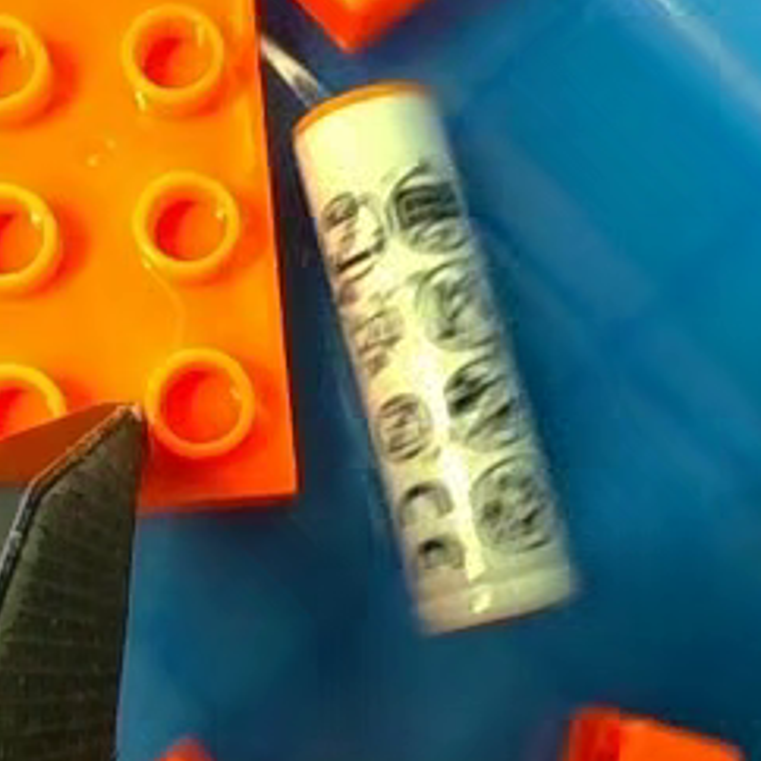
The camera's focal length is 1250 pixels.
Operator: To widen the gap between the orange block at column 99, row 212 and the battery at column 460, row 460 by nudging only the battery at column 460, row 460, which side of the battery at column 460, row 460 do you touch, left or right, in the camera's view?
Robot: left
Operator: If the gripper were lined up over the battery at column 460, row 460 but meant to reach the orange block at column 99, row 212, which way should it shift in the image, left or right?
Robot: left
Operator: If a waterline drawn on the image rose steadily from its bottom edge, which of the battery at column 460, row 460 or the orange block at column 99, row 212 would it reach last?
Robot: the orange block
